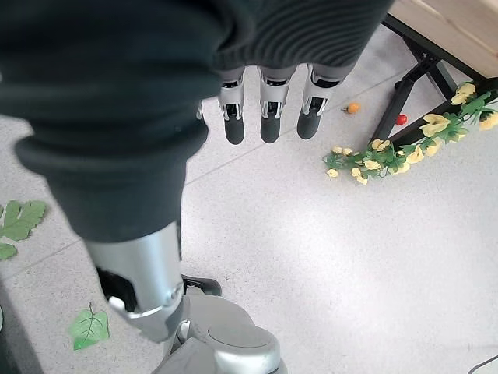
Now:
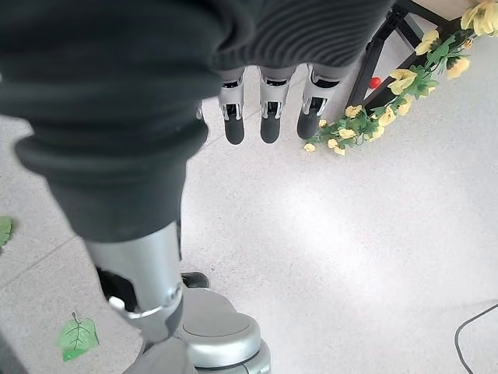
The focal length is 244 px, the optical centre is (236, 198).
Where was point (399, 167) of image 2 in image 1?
[417, 203]
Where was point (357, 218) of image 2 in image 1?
[372, 248]
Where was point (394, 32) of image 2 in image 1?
[425, 76]
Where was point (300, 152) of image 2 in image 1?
[323, 176]
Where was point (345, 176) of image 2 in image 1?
[364, 205]
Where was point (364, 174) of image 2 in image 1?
[383, 205]
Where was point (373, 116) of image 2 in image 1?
[399, 152]
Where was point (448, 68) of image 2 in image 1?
[481, 120]
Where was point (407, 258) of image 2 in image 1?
[417, 293]
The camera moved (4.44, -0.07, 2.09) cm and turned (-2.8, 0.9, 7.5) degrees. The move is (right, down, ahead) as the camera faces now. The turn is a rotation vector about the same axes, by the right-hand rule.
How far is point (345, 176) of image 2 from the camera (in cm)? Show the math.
Same point in image 1: (364, 205)
Lens distortion: small
Corrected for the turn = (364, 205) rotated by (2.8, -0.9, -7.5) degrees = (358, 177)
Shift in x = 358 - 345 = 13 px
Pixels from centre = 358 - 236 = 122 px
Depth = (focal length * move right - pixels from centre * move ahead) / shift = (244 * 4.44 - 122 * 2.09) / 13 = (1083.36 - 254.98) / 13 = 828.38 / 13 = 63.7 cm
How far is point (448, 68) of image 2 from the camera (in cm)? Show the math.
Same point in image 1: (481, 120)
Lens distortion: small
Corrected for the turn = (481, 120) rotated by (2.8, -0.9, -7.5) degrees = (465, 76)
Shift in x = 465 - 448 = 17 px
Pixels from centre = 465 - 236 = 229 px
Depth = (focal length * move right - pixels from centre * move ahead) / shift = (244 * 4.44 - 229 * 2.09) / 17 = (1083.36 - 478.61) / 17 = 604.75 / 17 = 35.6 cm
